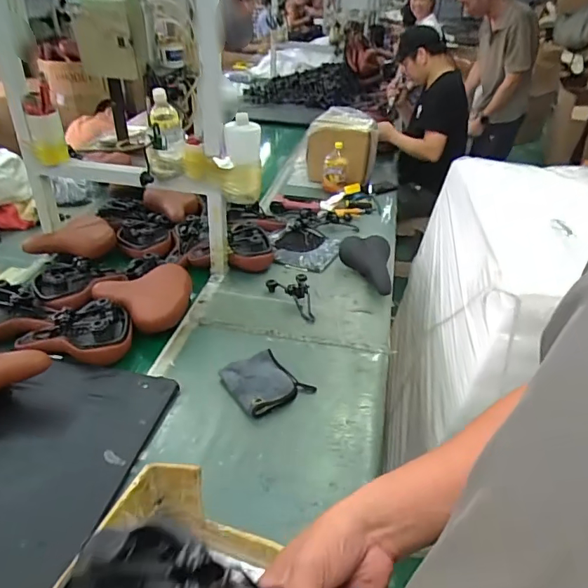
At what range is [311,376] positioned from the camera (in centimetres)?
107.3

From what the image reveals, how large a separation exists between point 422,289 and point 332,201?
1.638 ft

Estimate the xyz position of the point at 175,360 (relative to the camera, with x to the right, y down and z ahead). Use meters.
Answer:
(-0.281, 0.157, 1.125)

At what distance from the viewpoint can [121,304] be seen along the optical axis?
46.78 inches

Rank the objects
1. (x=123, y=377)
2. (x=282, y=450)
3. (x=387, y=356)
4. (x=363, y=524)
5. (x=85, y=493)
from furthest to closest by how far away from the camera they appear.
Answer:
(x=387, y=356) > (x=123, y=377) > (x=282, y=450) > (x=85, y=493) > (x=363, y=524)

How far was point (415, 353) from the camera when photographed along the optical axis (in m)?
1.552

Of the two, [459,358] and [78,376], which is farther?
[459,358]

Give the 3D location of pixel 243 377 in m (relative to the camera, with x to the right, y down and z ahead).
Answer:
(-0.112, 0.184, 1.052)

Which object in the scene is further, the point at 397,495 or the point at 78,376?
the point at 78,376

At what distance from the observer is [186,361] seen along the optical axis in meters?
1.125

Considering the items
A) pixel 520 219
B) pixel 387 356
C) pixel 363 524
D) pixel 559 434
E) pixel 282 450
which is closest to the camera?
pixel 559 434

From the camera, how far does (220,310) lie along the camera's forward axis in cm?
130.7

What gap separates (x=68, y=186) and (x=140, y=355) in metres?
1.057

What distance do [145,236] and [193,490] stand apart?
1.025 m

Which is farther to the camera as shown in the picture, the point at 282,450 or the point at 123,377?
the point at 123,377

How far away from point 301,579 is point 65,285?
1.140 meters

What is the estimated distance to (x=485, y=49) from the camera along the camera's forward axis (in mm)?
2388

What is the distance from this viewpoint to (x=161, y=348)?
1184mm

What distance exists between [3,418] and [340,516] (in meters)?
0.826

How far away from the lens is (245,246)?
1.460 metres

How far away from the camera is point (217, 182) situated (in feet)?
4.187

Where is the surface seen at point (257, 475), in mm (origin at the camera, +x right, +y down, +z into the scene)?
(-67, 335, 878)

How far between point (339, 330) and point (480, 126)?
1.901m
